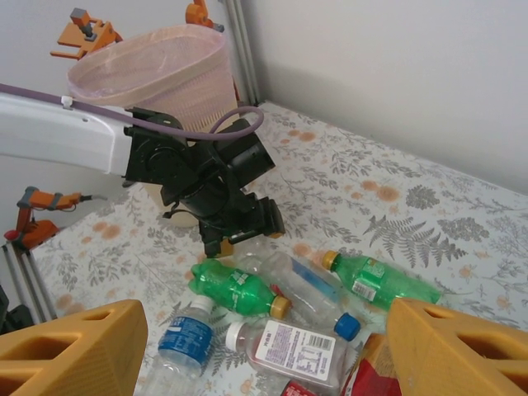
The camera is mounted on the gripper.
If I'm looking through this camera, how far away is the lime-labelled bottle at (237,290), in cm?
The camera is 47 cm from the lime-labelled bottle at (237,290).
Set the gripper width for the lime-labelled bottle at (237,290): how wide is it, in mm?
About 55 mm across.
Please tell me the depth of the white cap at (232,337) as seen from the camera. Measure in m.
Somewhere near 0.43 m.
